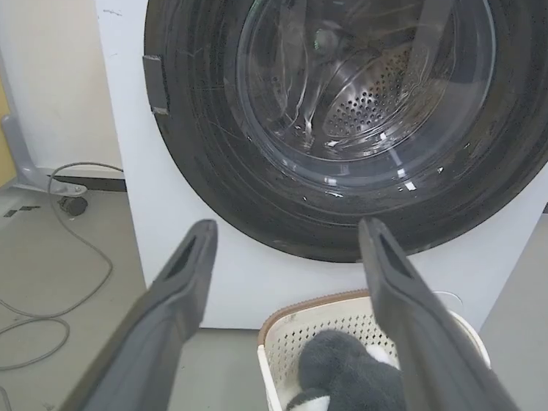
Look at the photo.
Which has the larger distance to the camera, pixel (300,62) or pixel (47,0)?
pixel (47,0)
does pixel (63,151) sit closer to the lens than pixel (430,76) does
nope
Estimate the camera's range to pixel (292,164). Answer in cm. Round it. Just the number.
53
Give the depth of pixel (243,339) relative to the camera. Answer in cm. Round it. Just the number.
70
